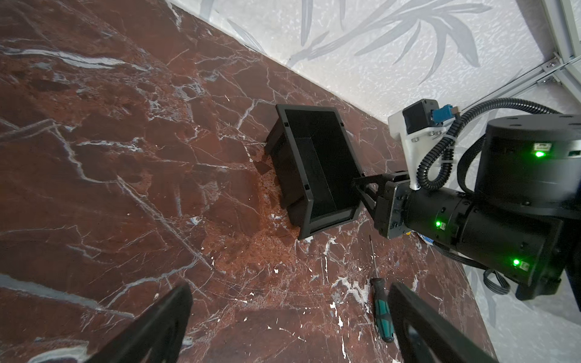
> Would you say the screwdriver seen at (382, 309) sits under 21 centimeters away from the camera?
nope
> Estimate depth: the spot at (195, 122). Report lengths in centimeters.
29.7 centimeters
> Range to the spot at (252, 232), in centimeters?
28.2 centimeters
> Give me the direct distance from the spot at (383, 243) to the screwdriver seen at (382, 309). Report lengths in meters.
0.128 meters
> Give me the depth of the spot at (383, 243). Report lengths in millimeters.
431 millimeters
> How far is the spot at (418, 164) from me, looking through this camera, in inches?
9.1 inches
